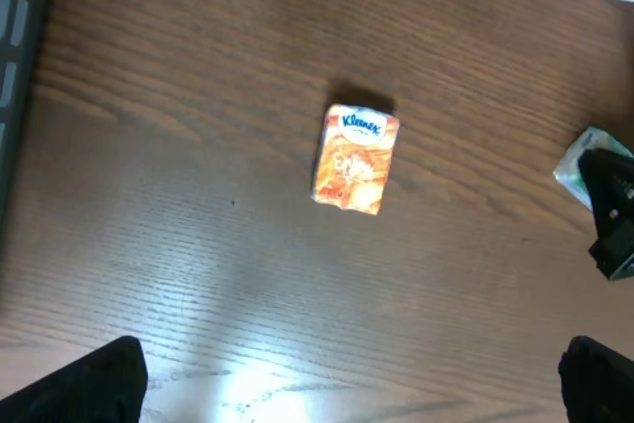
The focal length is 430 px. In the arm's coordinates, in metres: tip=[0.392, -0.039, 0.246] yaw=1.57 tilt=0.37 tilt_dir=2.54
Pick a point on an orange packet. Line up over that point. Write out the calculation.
Orange packet: at (362, 130)
Spot straight below the gripper: (281, 205)
Gap right in the picture ≈ 0.058 m
Gap up in the picture ≈ 0.058 m
Picture right, in the arm's axes = (cos(yaw), sin(yaw)) = (cos(1.57), sin(1.57)) = (0.001, 1.000)
Picture up, in the arm's axes = (-sin(yaw), cos(yaw)) = (-1.000, 0.001)
Move = gap right · picture right + gap up · picture up = 0.058 · (0.001, 1.000) + 0.058 · (-1.000, 0.001) = (-0.058, 0.058) m
New position = tip + move = (0.392, -0.039) + (-0.058, 0.058) = (0.334, 0.019) m
Distance to move = √((-0.058)² + 0.058²) = 0.082 m
Lined up to begin with (within 0.02 m)? 0.082 ≥ 0.02, so no
